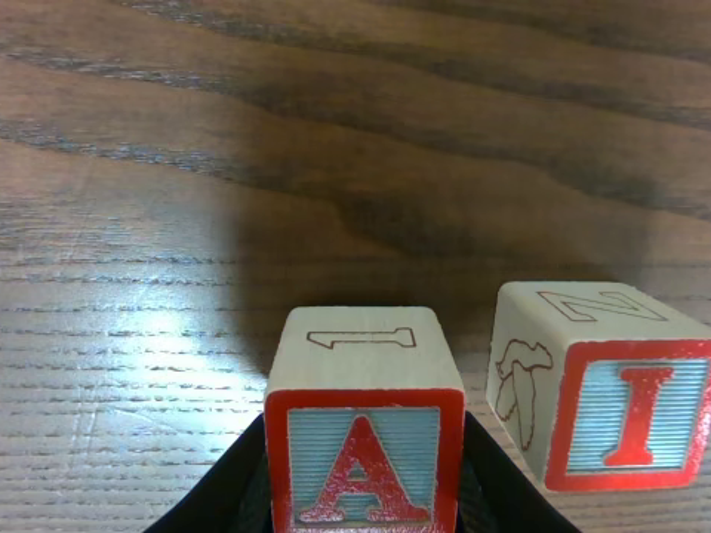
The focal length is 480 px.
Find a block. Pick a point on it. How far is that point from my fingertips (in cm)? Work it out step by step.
Where the fingertips would meet: at (356, 437), depth ~ 9.5 cm
Block: at (609, 364), depth ~ 7.9 cm
Ahead = object depth - fingertip depth = 7.9 - 9.5 = -1.6 cm
Right of the fingertips ~ 4.2 cm
Down from the fingertips ~ -1.7 cm
Distance = sqrt(ahead**2 + right**2 + down**2) = sqrt((-1.6)**2 + 4.2**2 + (-1.7)**2) = 4.8 cm
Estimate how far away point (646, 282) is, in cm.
10.8
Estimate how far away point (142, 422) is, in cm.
10.6
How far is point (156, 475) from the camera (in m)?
0.11
